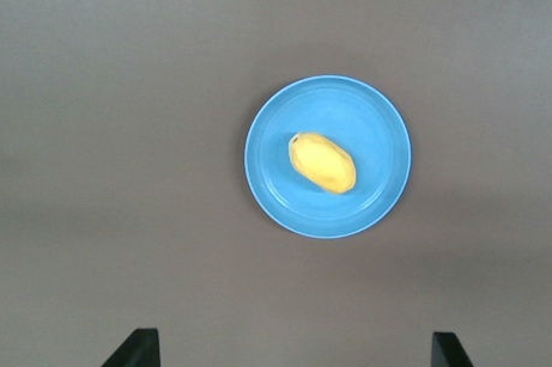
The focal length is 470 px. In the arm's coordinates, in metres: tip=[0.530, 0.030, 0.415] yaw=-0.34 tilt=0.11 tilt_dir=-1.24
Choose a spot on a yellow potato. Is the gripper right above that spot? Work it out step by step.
Yellow potato: at (317, 157)
Where the gripper would land: (294, 162)
Gap right in the picture: about 0.026 m
Gap up in the picture: about 0.007 m
Picture right, in the arm's axes = (cos(yaw), sin(yaw)) = (cos(-0.34), sin(-0.34)) = (0.943, -0.333)
Picture up, in the arm's axes = (-sin(yaw), cos(yaw)) = (0.333, 0.943)
Move = gap right * picture right + gap up * picture up = 0.026 * (0.943, -0.333) + 0.007 * (0.333, 0.943) = (0.027, -0.002) m
Goal = tip + move = (0.530, 0.030) + (0.027, -0.002) = (0.557, 0.028) m
Length of the move = sqrt(0.027^2 + (-0.002)^2) = 0.027 m
Lined up (within 0.02 m)? 0.027 >= 0.02, so no
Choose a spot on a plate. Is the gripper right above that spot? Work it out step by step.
Plate: at (339, 106)
Where the gripper would land: (294, 162)
Gap right in the picture: about 0.056 m
Gap up in the picture: about 0.059 m
Picture right, in the arm's axes = (cos(yaw), sin(yaw)) = (cos(-0.34), sin(-0.34)) = (0.943, -0.333)
Picture up, in the arm's axes = (-sin(yaw), cos(yaw)) = (0.333, 0.943)
Move = gap right * picture right + gap up * picture up = 0.056 * (0.943, -0.333) + 0.059 * (0.333, 0.943) = (0.072, 0.037) m
Goal = tip + move = (0.530, 0.030) + (0.072, 0.037) = (0.602, 0.067) m
Length of the move = sqrt(0.072^2 + 0.037^2) = 0.081 m
Lined up (within 0.02 m)? 0.081 >= 0.02, so no
